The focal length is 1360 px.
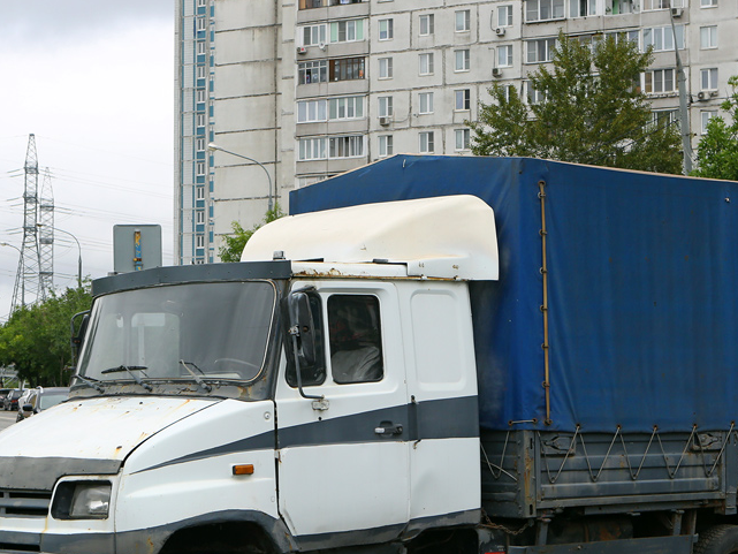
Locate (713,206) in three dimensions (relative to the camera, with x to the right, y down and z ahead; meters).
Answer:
(2.57, -0.52, 10.19)

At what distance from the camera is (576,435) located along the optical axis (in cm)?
914

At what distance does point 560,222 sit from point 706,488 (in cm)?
228

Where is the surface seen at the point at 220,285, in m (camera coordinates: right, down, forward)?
(-0.91, 0.05, 8.35)

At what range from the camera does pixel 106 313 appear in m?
8.95

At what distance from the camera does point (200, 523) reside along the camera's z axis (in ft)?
25.2

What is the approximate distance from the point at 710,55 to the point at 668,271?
73384 mm

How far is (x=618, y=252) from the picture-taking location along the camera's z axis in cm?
955

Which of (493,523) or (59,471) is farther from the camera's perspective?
(493,523)

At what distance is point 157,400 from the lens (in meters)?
8.15

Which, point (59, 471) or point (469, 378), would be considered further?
point (469, 378)

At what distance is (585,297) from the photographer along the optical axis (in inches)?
367

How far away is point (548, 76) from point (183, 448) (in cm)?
3811

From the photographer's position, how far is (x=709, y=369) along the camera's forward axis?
393 inches

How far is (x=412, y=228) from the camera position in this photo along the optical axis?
912 centimetres

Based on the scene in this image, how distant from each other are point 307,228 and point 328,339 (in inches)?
62.1

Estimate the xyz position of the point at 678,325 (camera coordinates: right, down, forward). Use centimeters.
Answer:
(225, 35, 987)

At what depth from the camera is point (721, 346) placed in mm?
10082

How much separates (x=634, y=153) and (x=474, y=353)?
36089mm

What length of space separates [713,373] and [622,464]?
1.15m

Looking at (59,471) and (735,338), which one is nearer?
(59,471)
